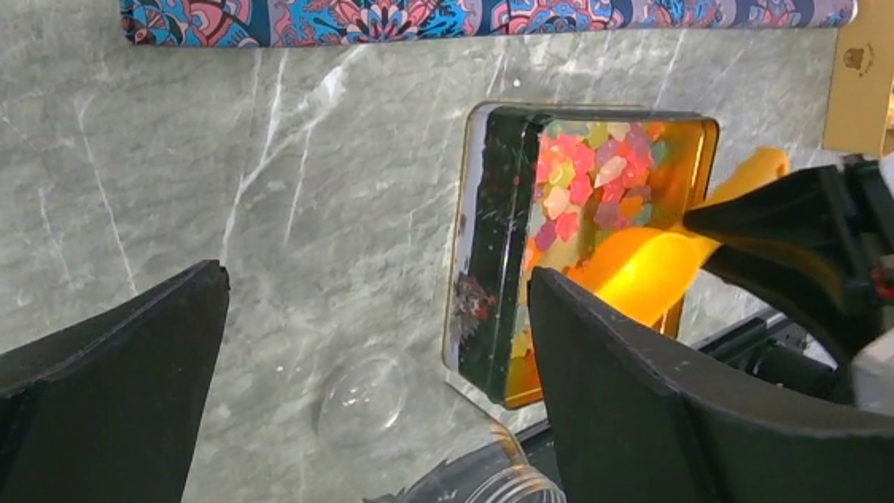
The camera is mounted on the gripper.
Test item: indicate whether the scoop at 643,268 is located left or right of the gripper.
right
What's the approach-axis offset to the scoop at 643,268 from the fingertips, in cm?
12.7
